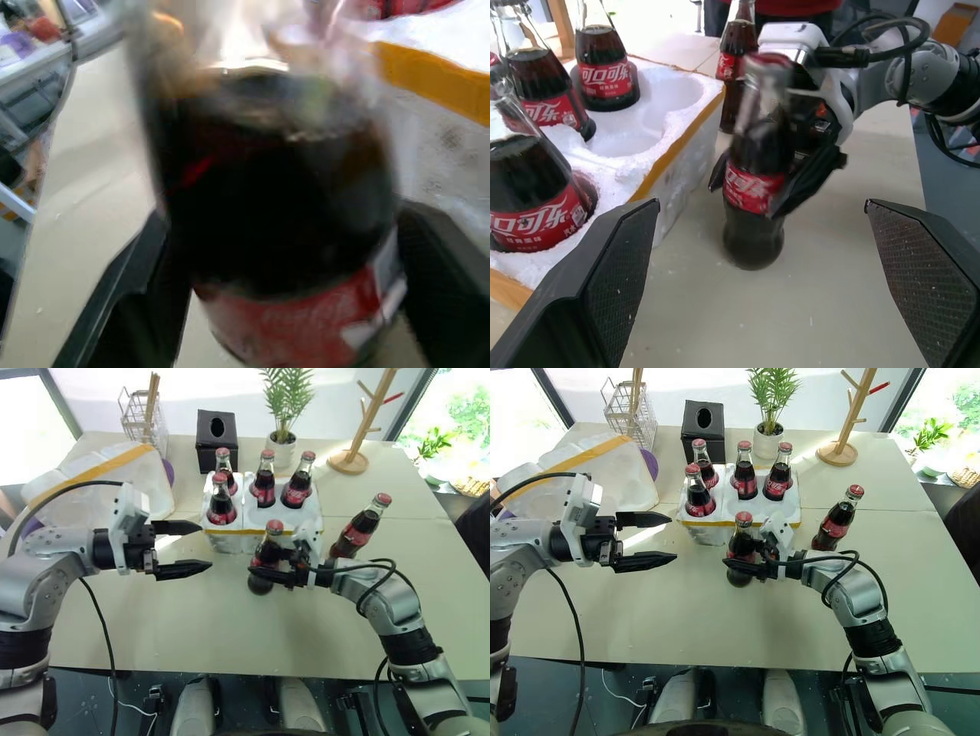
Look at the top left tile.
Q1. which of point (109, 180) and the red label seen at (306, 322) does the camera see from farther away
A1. I think point (109, 180).

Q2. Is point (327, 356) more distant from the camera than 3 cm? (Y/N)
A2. Y

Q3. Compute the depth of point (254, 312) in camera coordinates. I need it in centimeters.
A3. The camera is 6.1 cm from point (254, 312).

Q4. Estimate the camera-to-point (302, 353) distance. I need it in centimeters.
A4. Roughly 6.4 cm from the viewpoint.

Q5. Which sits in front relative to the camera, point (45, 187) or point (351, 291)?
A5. Point (351, 291) is closer.

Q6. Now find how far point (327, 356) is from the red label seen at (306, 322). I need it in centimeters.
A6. ~1.2 cm

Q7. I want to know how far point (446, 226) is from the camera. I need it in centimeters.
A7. Close to 6.5 cm.

